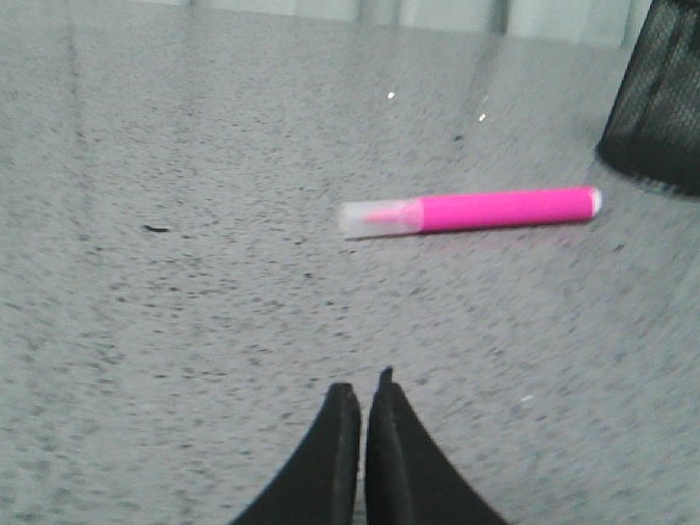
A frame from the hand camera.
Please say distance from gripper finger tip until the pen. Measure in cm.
15.4 cm
